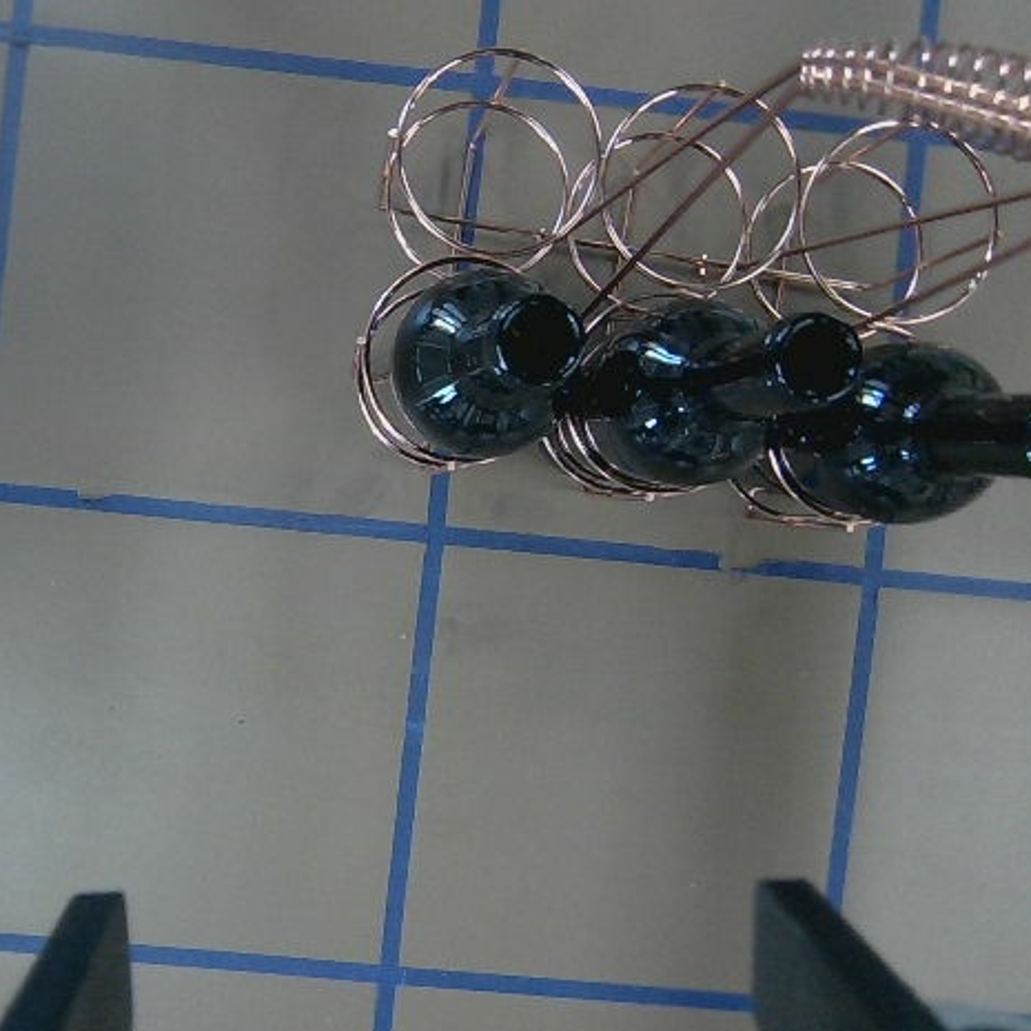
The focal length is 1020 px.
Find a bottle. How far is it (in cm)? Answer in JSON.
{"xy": [488, 344], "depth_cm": 29.5}
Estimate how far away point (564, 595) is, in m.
0.55
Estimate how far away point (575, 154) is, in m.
0.55
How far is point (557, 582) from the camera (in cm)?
55.0
